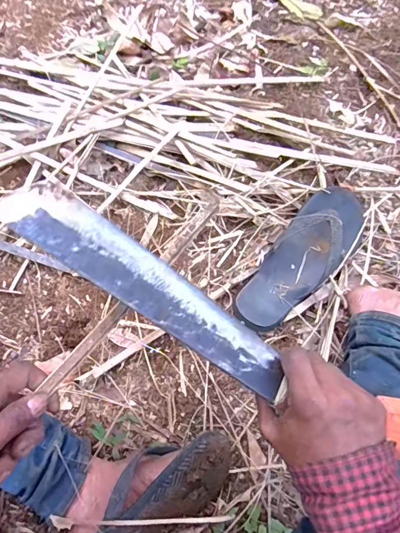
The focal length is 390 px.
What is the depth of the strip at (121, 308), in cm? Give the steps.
Opposite edges: (219, 200), (43, 393)
True size ≈ 21.2 cm
Size in pixels = √((219 - 43)² + (393 - 200)²) = 261 px
Distance = focal length × true size / size in pixels = 390 × 21.2 / 261 = 31.7 cm
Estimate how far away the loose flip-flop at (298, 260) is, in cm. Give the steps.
Opposite edges: (356, 198), (244, 323)
True size ≈ 26.0 cm
Size in pixels = √((356 - 244)² + (323 - 198)²) = 168 px
Distance = focal length × true size / size in pixels = 390 × 26.0 / 168 = 60.4 cm
